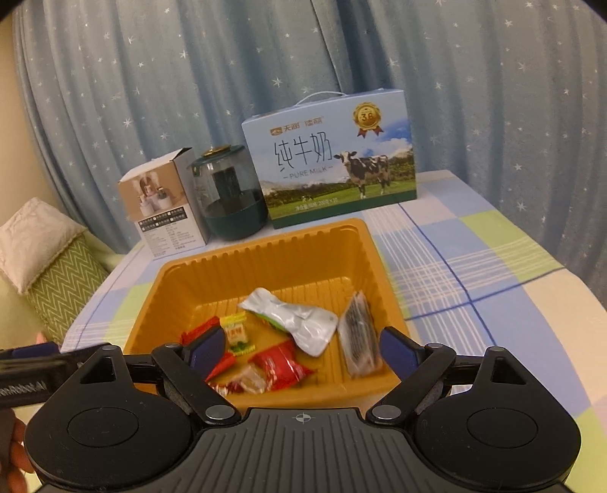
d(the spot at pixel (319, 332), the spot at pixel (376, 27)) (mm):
608
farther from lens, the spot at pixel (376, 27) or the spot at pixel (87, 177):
spot at pixel (87, 177)
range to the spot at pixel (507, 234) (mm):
340
